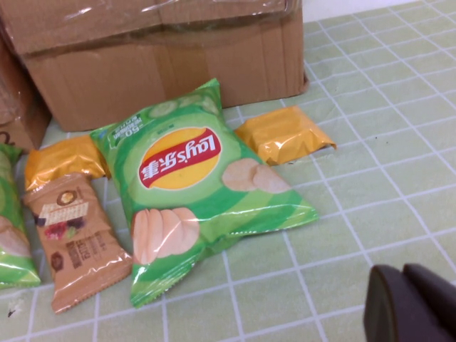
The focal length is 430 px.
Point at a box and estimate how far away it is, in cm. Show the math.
Location: (98, 68)
Edge pixels: (26, 65), (303, 65)
Size in the image = 303 - 26 = 277 px
True size ≈ 27.3 cm
Distance = focal length * true size / size in the image = 430 * 27.3 / 277 = 42.4 cm
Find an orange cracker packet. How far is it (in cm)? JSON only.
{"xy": [282, 135], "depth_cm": 37.8}
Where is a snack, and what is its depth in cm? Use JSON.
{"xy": [184, 174], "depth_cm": 31.7}
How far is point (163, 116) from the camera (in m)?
0.371
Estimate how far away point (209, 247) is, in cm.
29.9
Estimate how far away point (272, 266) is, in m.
0.306
